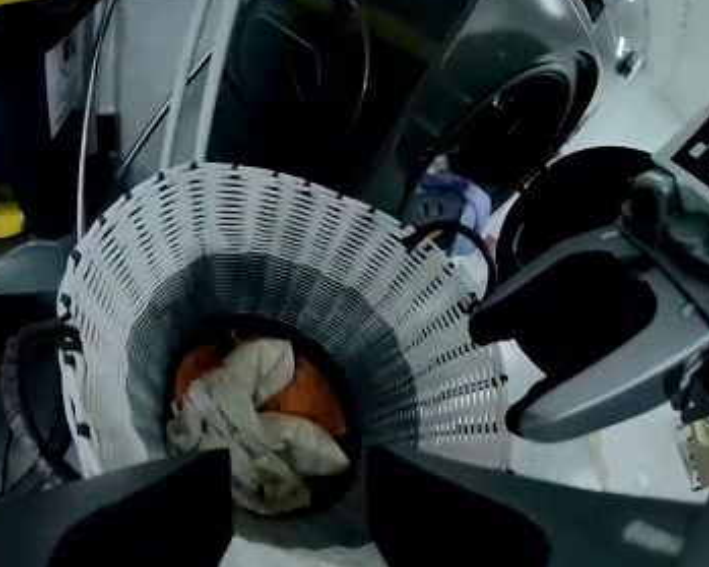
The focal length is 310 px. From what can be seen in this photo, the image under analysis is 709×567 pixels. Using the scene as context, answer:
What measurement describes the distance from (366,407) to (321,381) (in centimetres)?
9.1

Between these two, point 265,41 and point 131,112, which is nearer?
point 265,41

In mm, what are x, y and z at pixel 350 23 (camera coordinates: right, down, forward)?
(6, -295, 293)

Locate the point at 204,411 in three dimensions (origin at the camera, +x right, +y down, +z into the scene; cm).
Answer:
(-19.7, 17.2, 35.5)

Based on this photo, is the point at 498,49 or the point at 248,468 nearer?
the point at 498,49

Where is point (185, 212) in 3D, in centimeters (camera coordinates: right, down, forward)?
(-18.4, -8.2, 30.3)

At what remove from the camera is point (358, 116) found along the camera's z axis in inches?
12.95

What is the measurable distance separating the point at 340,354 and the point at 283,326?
0.113 metres

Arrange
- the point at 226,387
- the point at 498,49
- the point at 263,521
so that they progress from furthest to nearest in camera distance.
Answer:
the point at 226,387
the point at 263,521
the point at 498,49

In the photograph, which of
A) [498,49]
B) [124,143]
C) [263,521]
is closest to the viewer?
[498,49]

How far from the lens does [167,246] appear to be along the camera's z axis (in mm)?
302

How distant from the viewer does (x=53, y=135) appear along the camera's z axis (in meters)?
0.364

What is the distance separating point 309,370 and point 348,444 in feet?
0.465

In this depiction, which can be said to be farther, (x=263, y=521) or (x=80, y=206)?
(x=80, y=206)

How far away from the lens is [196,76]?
0.531 metres

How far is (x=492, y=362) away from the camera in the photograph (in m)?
0.316

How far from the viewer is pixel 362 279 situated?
43.3 centimetres

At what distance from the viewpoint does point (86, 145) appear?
1.367 ft

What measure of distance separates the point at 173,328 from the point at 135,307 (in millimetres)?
124

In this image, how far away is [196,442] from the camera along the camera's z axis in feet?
1.081

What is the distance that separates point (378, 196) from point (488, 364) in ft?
0.791

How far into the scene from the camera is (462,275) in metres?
0.353

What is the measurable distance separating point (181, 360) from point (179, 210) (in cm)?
24.9
